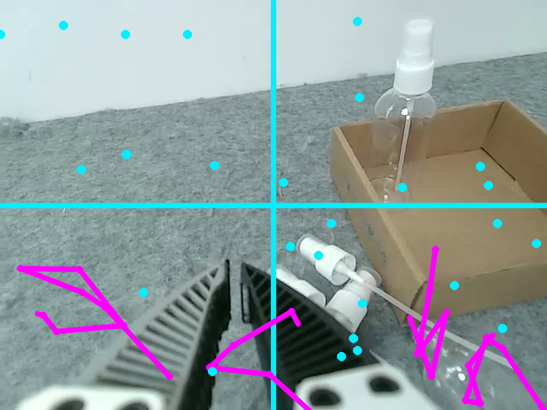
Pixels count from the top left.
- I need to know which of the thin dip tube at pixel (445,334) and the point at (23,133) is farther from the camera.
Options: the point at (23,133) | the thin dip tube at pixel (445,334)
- the point at (23,133)
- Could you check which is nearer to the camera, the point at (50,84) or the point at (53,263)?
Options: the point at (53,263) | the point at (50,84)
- the point at (53,263)
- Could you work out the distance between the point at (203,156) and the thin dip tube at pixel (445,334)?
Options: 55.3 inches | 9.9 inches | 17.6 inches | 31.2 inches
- 9.9 inches
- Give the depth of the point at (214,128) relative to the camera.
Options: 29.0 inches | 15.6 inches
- 15.6 inches
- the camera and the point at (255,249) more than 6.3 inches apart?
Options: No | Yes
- Yes
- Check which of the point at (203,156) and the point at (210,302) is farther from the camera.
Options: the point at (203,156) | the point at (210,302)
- the point at (203,156)
